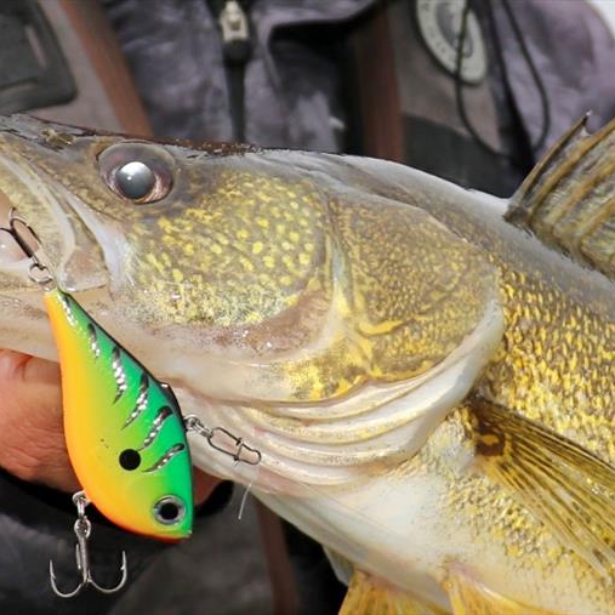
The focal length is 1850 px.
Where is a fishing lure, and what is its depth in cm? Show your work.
Location: (119, 425)
Opposite edges: (13, 214), (170, 541)
Size in pixels = sqrt((170 - 13)^2 + (541 - 214)^2) = 363 px
Physical size: about 9.0 cm
Depth = focal length * physical size / size in pixels = 1850 * 9.0 / 363 = 45.9 cm
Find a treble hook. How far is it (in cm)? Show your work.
Location: (84, 554)
Opposite edges: (79, 491), (87, 584)
Size in pixels = sqrt((87 - 79)^2 + (584 - 491)^2) = 93 px
Physical size: about 2.5 cm
Depth = focal length * physical size / size in pixels = 1850 * 2.5 / 93 = 49.7 cm
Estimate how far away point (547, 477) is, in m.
0.509
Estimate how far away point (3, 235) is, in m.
0.487
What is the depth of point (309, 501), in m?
0.513
